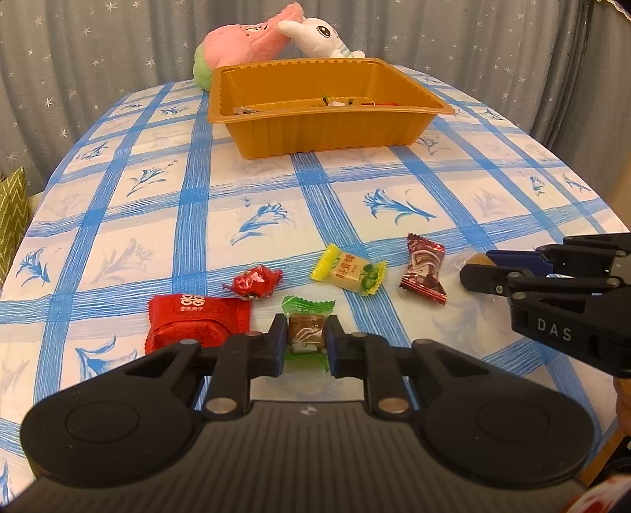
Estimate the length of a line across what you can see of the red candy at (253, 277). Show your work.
Actual span: about 2.0 cm
Opposite edges: (248, 298), (256, 266)
Span in the image = sqrt((256 - 248)^2 + (298 - 266)^2) = 33 px
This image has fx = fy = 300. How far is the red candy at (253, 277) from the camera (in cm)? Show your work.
Distance = focal length * actual span / span in the image = 300 * 2.0 / 33 = 18.2 cm
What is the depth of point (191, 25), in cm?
54.3
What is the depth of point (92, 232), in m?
0.225
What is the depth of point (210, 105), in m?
0.260
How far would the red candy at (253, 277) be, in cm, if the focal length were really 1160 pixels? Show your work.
Distance = focal length * actual span / span in the image = 1160 * 2.0 / 33 = 70.3 cm
